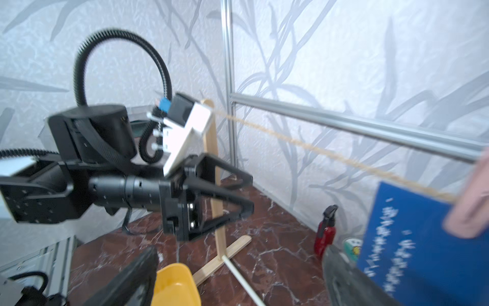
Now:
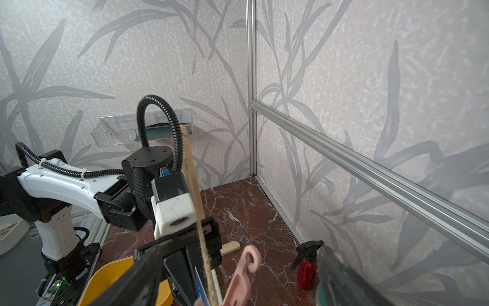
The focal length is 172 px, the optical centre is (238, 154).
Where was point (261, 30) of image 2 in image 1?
[238, 22]
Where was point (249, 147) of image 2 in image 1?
[229, 143]
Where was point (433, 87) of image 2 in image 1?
[425, 47]
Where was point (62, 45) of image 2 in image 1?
out of view
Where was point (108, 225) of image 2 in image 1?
[66, 266]
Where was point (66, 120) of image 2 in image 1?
out of view
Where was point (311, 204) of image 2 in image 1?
[310, 179]
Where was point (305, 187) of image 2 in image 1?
[302, 165]
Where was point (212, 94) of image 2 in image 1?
[190, 87]
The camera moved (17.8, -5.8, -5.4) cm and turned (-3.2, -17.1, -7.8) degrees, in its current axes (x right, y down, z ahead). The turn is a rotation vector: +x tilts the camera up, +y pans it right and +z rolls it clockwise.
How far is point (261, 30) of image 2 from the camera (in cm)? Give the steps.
Match in image 1: (238, 22)
Lens distortion: small, but non-square pixels can throw off triangulation
Depth: about 67.3 cm
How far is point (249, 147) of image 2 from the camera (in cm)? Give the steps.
Match in image 1: (229, 143)
Lens distortion: small
With the camera's turn undone = (229, 143) rotated by (3.2, 17.1, 7.8) degrees = (284, 135)
Shift in x = 284 - 249 = 35 px
Pixels from centre = 284 - 238 = 46 px
Depth = (focal length * move right - pixels from centre * move ahead) / shift = (172 * 17.8 - 46 * (-5.4)) / 35 = (3061.6 - (-248.4)) / 35 = 3310 / 35 = 94.6 cm
